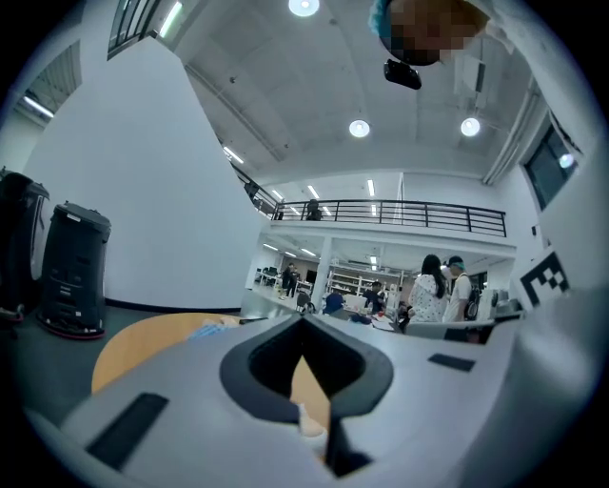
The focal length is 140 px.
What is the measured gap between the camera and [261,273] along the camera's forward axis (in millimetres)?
5419

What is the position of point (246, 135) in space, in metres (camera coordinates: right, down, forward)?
(-1.902, -3.535, 3.861)

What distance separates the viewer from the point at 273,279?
5610 millimetres

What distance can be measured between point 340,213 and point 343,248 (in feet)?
3.417

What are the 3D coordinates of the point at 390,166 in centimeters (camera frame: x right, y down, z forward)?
(233.7, -212.0, 331.1)

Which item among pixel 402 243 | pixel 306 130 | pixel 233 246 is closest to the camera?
pixel 233 246

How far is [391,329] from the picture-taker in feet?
4.011

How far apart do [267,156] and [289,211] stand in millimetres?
2157

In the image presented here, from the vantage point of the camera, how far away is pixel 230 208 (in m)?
2.121

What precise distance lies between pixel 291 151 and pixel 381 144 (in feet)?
9.215

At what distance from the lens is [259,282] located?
17.713ft

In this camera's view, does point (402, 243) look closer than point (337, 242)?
Yes

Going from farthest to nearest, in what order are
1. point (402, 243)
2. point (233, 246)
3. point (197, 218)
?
1. point (402, 243)
2. point (233, 246)
3. point (197, 218)

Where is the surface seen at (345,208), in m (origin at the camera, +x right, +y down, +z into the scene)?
(1.219, -1.063, 4.135)

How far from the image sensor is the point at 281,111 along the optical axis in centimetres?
311.0

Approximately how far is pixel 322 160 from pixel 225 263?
398.9cm

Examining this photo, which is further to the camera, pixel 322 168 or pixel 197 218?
pixel 322 168

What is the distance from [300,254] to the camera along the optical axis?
5948 millimetres

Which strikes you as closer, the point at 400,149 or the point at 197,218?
the point at 197,218

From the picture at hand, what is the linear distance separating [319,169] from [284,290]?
14.625ft

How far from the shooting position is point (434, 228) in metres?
2.576

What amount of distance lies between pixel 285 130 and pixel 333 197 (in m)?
3.140

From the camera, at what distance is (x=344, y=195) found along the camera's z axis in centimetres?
545.9
